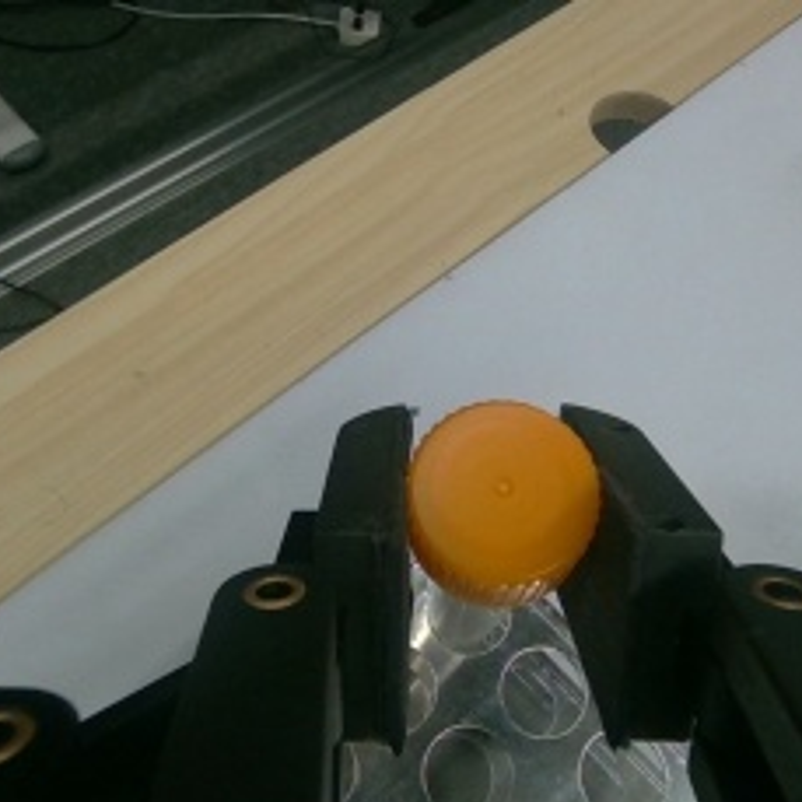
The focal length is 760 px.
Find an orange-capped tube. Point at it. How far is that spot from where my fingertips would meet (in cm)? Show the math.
Where the fingertips would meet: pixel (478, 471), depth ~ 11.4 cm
Orange-capped tube: pixel (502, 502), depth ~ 8.3 cm
Forward = object depth - fingertip depth = 8.3 - 11.4 = -3.1 cm
Right of the fingertips ~ 0.0 cm
Down from the fingertips ~ 0.1 cm
Distance = sqrt(forward**2 + right**2 + down**2) = sqrt((-3.1)**2 + 0.0**2 + 0.1**2) = 3.1 cm
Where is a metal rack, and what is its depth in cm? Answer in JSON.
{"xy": [506, 737], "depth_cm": 16.2}
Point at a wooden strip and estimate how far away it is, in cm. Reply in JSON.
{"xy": [71, 401], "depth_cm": 29.2}
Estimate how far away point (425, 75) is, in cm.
130.8
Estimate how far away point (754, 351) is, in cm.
29.6
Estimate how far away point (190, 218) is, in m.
1.144
